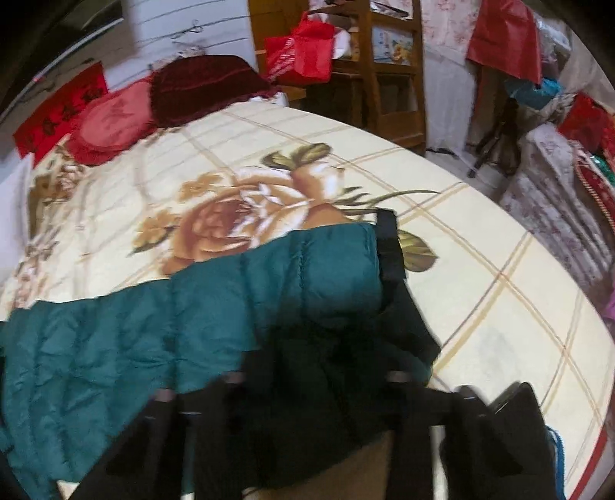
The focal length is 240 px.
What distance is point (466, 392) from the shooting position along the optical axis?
6.8 centimetres

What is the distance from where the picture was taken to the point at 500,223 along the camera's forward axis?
0.665ft

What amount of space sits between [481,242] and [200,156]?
1.319 ft

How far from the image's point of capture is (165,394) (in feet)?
0.223

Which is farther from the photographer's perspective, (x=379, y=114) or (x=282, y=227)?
(x=379, y=114)

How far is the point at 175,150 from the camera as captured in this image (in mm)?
361

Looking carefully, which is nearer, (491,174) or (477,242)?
(477,242)

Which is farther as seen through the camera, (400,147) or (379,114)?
(379,114)

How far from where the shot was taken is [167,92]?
0.575m

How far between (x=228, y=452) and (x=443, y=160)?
149.3 centimetres

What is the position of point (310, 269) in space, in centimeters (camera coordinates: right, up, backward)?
(0.1, 0.1, -14.0)

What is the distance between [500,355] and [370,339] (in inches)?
4.44

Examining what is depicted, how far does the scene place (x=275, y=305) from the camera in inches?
5.36

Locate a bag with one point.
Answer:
[304, 50]

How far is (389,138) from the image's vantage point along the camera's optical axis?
84.5 centimetres

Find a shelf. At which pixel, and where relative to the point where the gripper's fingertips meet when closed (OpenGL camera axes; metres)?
(392, 77), offset (0.350, 0.854, -0.578)

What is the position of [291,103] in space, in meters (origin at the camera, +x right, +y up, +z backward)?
(-0.070, 0.640, -0.743)

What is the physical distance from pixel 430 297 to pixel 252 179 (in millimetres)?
225

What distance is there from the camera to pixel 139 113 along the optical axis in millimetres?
545
